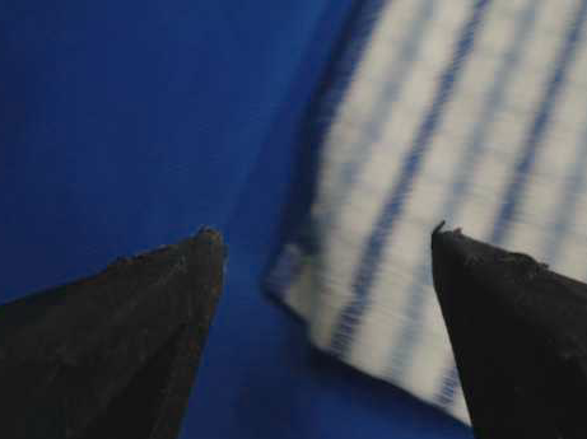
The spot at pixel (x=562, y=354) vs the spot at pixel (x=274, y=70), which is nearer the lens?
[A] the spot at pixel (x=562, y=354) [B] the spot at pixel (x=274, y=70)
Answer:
A
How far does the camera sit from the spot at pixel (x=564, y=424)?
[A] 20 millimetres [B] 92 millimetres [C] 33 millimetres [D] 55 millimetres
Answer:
B
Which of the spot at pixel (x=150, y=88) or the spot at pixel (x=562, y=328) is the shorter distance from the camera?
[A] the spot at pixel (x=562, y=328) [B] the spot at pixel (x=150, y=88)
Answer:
A
